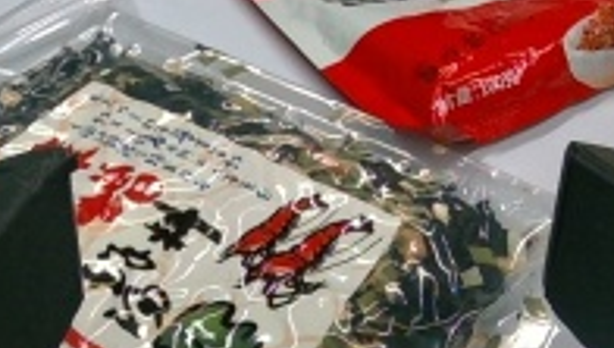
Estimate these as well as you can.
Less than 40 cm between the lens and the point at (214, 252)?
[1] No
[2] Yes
[2]
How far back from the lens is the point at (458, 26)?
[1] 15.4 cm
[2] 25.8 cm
[2]
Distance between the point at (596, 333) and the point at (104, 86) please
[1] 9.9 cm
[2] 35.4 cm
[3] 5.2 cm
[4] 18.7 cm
[4]
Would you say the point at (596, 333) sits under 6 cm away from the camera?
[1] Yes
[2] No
[2]
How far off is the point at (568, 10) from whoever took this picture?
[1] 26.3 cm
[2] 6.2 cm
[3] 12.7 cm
[1]
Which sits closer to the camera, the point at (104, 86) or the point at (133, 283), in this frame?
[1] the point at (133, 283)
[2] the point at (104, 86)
[1]
